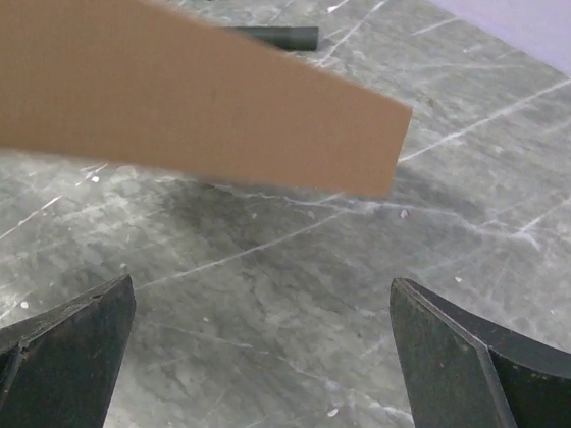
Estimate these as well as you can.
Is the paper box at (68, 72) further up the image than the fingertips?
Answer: yes
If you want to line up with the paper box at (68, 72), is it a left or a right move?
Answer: left
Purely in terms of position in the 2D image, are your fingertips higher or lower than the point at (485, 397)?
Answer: higher
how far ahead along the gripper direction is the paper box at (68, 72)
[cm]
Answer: 4.3
